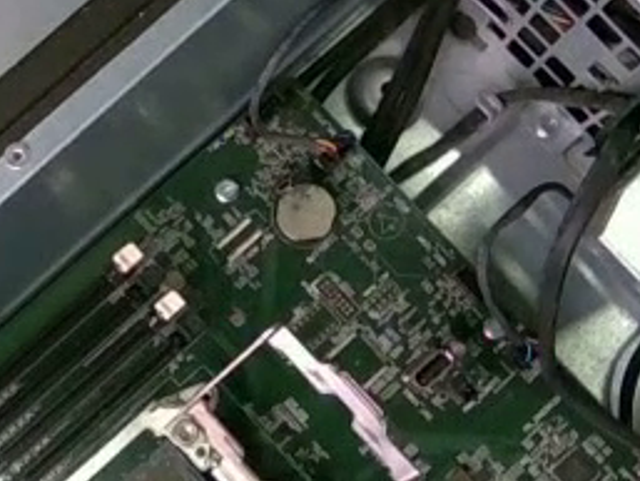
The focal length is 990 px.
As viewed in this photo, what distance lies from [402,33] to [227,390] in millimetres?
144

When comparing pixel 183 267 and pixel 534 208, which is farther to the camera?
pixel 534 208

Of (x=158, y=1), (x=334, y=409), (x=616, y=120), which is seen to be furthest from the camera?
(x=334, y=409)

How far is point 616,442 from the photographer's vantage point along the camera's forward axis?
338 mm

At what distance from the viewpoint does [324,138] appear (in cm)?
32.8

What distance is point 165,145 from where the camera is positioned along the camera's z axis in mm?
309

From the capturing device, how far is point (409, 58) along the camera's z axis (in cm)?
35.4

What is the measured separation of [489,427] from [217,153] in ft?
0.424

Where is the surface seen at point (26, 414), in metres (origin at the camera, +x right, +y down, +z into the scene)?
(-0.098, 0.058, 0.320)

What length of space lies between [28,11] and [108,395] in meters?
0.148

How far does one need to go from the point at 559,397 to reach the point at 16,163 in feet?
0.709

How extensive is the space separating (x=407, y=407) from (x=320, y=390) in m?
0.029

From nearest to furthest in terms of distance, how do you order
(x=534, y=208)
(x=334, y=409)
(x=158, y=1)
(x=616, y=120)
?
(x=158, y=1)
(x=616, y=120)
(x=334, y=409)
(x=534, y=208)

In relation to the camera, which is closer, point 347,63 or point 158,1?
point 158,1

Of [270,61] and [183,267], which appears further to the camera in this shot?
[183,267]

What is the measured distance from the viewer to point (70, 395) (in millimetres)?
320

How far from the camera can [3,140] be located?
0.184 metres

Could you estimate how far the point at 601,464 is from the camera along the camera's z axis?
33.7cm

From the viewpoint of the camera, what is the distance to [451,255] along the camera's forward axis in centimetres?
34.1

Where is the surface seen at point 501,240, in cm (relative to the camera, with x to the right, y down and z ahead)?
(6.2, 0.0, 35.4)

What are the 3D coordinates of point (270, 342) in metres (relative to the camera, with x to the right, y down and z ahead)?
(-0.017, 0.034, 0.331)

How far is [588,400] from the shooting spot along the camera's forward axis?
13.02 inches

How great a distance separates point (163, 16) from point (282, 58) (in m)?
0.140
